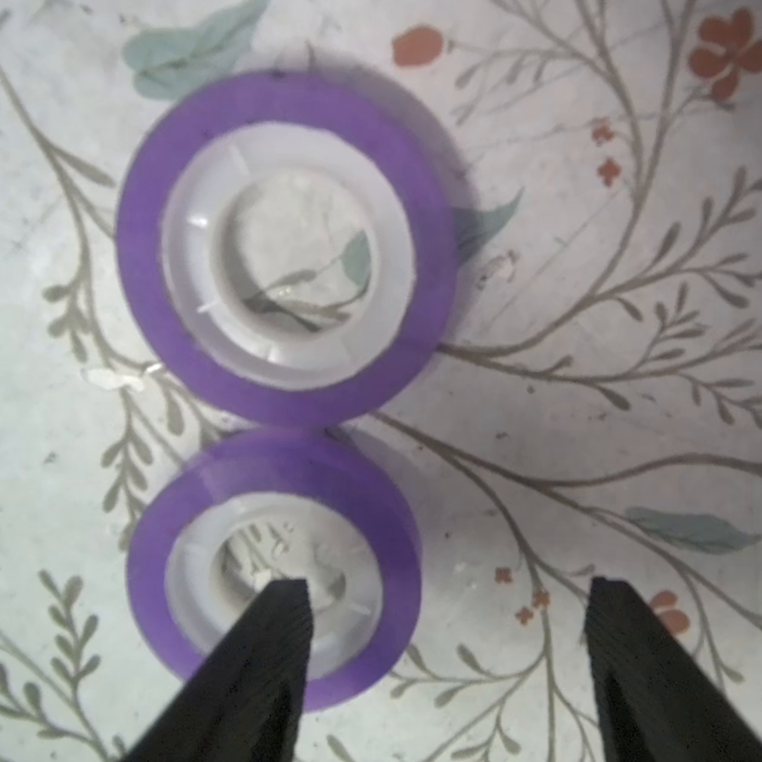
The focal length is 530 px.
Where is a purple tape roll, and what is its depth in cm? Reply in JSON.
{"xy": [250, 98], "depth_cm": 7.8}
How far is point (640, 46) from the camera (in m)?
0.086
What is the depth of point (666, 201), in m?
0.092
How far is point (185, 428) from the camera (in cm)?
10.0
